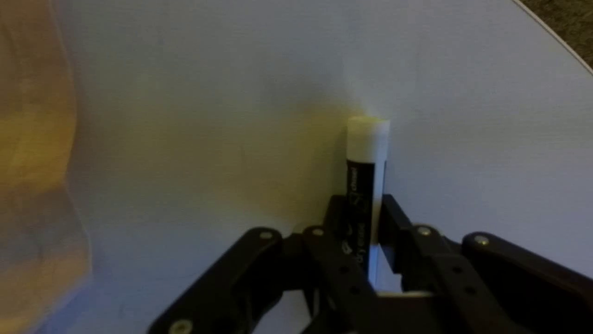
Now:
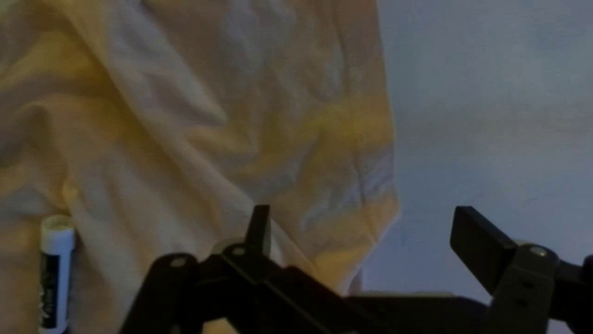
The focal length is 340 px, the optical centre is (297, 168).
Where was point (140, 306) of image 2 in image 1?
on the gripper
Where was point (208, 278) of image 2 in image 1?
on the gripper
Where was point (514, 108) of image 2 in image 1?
[249, 169]
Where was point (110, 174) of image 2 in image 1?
out of view
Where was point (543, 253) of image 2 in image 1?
on the gripper
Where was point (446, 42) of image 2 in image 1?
[166, 77]
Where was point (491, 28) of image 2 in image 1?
[220, 72]
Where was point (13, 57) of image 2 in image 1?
out of view
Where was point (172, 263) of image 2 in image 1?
on the gripper
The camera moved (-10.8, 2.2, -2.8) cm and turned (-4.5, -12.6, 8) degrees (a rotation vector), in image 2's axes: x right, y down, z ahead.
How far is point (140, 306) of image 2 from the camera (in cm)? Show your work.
Same point in image 1: it moves with the camera, so can't triangulate
Estimated depth ~ 8.9 cm
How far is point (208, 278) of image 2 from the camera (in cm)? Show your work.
Same point in image 1: it moves with the camera, so can't triangulate
Estimated depth ~ 11.0 cm
